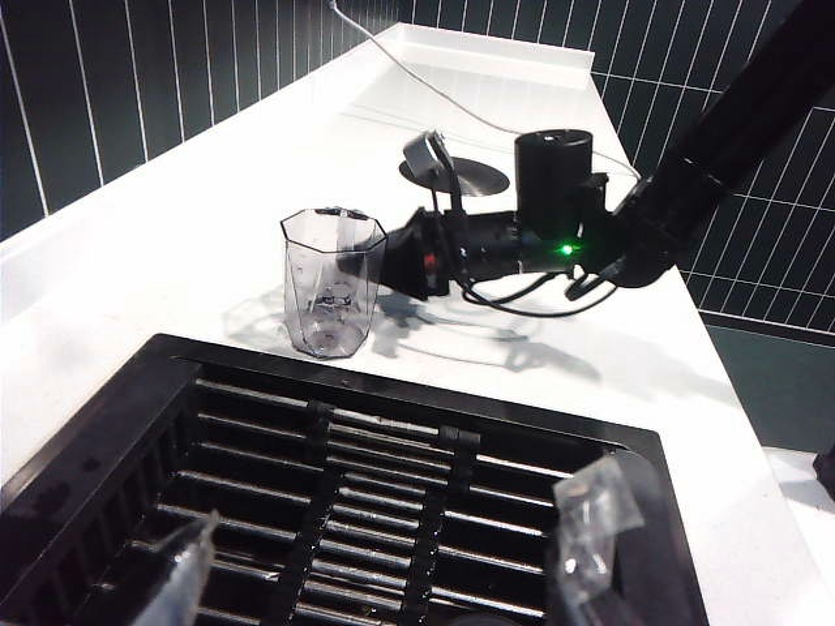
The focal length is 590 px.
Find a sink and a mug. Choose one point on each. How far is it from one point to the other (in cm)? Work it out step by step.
Sink: pixel (390, 444), depth ≈ 43.7 cm
Mug: pixel (330, 281), depth ≈ 43.8 cm
Gap in the image plane ≈ 12.9 cm
Depth gap = 43.8 - 43.7 = 0.1 cm
Total distance = sqrt(gap in the image plane^2 + depth gap^2) = sqrt(12.9^2 + 0.1^2) = 12.9 cm
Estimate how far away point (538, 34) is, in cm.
172.5
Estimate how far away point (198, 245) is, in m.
0.605
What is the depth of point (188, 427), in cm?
43.8
